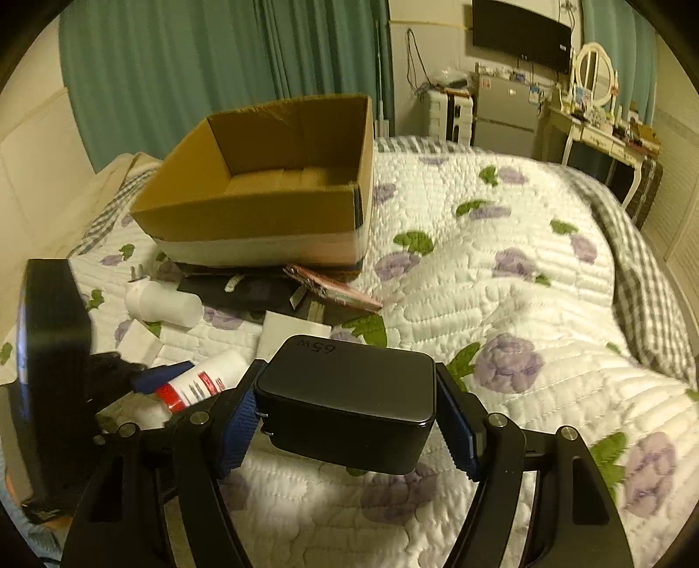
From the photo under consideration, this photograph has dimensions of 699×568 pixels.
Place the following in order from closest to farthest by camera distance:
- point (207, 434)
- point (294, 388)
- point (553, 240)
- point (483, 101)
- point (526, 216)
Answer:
point (207, 434), point (294, 388), point (553, 240), point (526, 216), point (483, 101)

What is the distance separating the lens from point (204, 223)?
0.19m

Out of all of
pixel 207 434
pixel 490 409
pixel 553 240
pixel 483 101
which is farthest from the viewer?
pixel 483 101

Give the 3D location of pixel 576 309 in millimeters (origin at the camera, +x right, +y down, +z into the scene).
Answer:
(190, 14, 166)

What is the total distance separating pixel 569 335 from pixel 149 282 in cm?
38.4

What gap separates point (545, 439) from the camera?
6.0 centimetres

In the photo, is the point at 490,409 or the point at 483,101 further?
the point at 483,101

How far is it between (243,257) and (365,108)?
0.21m

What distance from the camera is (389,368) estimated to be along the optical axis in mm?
98

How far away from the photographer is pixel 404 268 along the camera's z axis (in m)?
0.26

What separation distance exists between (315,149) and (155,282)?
254 mm

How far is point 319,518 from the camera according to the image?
11.2 cm

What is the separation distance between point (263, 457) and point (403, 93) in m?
2.13

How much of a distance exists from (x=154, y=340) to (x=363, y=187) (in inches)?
9.13

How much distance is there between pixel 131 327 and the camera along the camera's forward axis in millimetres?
203

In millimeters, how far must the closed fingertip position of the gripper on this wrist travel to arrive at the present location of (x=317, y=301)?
105

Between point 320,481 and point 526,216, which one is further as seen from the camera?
point 526,216

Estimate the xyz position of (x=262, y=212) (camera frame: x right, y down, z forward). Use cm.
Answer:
(-6.4, -5.9, 18.4)

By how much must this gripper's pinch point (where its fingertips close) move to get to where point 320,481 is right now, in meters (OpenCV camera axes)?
(-0.019, 0.078, 0.005)

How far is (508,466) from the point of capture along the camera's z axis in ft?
0.16

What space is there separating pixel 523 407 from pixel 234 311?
247 millimetres

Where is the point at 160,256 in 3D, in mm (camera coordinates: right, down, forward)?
(-254, -49, 295)

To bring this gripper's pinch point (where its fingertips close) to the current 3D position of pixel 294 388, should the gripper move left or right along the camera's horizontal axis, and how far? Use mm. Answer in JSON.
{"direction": "left", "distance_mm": 20}

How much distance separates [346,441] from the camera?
8.7 cm

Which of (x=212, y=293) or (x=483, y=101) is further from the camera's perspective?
(x=483, y=101)

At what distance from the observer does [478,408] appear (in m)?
0.08

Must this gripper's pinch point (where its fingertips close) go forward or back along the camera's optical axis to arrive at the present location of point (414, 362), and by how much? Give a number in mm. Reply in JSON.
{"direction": "back", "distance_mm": 29}
